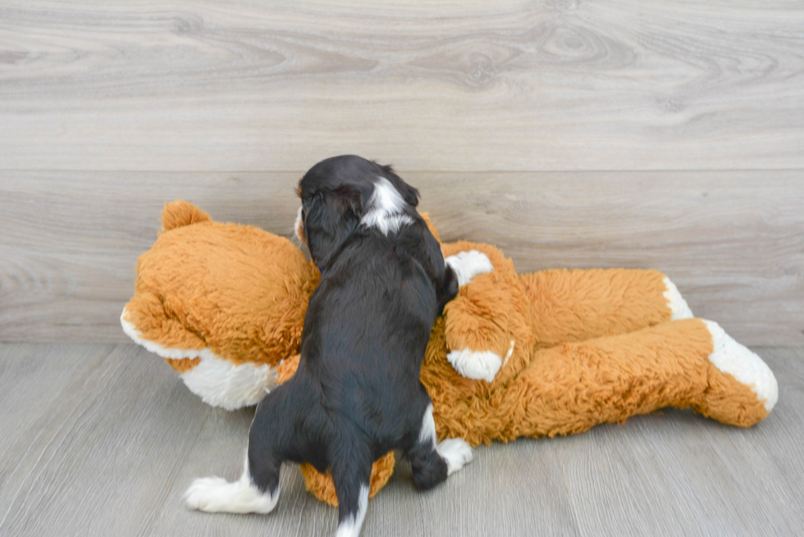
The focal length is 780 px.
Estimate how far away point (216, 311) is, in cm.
67.0
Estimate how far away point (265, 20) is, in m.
0.756
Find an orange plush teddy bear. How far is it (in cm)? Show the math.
Location: (470, 348)
Edge pixels: (130, 304), (775, 383)
Span in pixels = √((775 − 130)² + (383 − 304)²) = 650 px
Real span ≈ 58.0 cm
Depth = focal length × real span ÷ span in pixels = 780 × 58.0 ÷ 650 = 69.6 cm
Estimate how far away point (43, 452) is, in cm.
70.5
